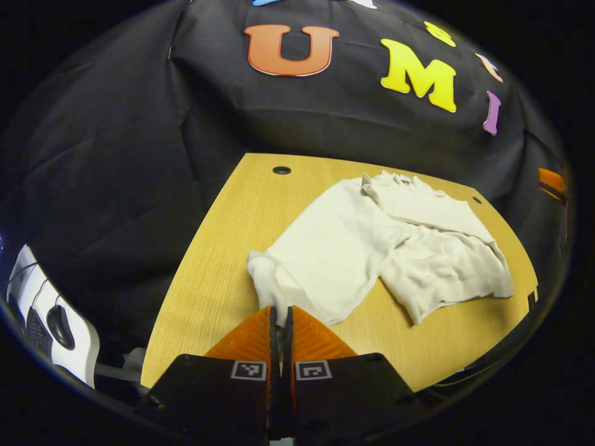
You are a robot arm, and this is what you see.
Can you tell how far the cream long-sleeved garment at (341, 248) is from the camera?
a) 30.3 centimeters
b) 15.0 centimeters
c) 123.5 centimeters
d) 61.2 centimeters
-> a) 30.3 centimeters
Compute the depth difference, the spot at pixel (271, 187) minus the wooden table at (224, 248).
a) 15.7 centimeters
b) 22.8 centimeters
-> a) 15.7 centimeters
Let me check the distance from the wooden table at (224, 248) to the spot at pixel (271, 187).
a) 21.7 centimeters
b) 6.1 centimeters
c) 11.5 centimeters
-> a) 21.7 centimeters
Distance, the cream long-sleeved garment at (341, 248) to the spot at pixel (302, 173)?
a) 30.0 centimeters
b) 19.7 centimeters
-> a) 30.0 centimeters
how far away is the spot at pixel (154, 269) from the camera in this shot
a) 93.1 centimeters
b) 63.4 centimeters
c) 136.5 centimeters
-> b) 63.4 centimeters
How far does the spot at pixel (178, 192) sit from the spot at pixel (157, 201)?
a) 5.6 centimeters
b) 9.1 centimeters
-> b) 9.1 centimeters
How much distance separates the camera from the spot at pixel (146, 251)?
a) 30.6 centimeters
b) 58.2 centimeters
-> b) 58.2 centimeters
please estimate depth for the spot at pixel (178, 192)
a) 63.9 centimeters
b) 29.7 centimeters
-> a) 63.9 centimeters
